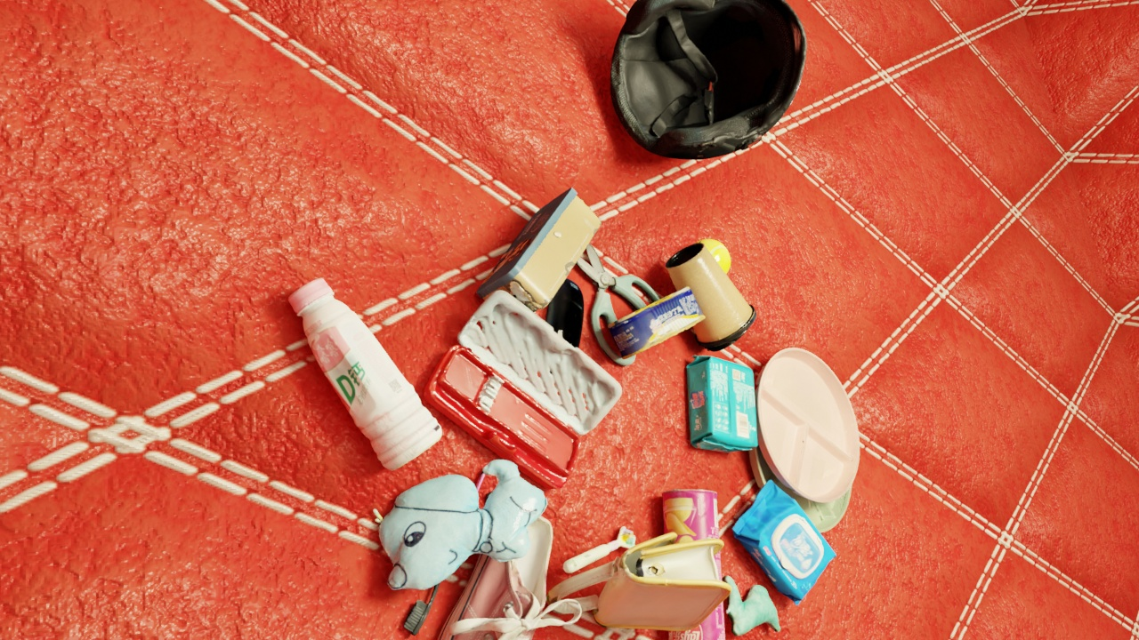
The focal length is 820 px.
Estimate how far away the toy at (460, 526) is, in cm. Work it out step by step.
Opposite edges: (382, 548), (544, 494)
Real size across the line of sight ≈ 16.8 cm
Size in pixels = √((544 − 382)² + (548 − 494)²) = 171 px
Depth = focal length × real size ÷ size in pixels = 820 × 16.8 ÷ 171 = 80.6 cm
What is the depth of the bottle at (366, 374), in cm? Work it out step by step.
Opposite edges: (304, 285), (418, 456)
Real size across the line of sight ≈ 20.2 cm
Size in pixels = √((418 − 304)² + (456 − 285)²) = 206 px
Depth = focal length × real size ÷ size in pixels = 820 × 20.2 ÷ 206 = 80.4 cm
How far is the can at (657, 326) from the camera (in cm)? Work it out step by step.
Opposite edges: (615, 343), (697, 302)
Real size across the line of sight ≈ 11.8 cm
Size in pixels = √((697 − 615)² + (343 − 302)²) = 92 px
Depth = focal length × real size ÷ size in pixels = 820 × 11.8 ÷ 92 = 105.2 cm
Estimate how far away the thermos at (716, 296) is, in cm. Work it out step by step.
Opposite edges: (672, 256), (736, 340)
Real size across the line of sight ≈ 14.7 cm
Size in pixels = √((736 − 672)² + (340 − 256)²) = 106 px
Depth = focal length × real size ÷ size in pixels = 820 × 14.7 ÷ 106 = 113.7 cm
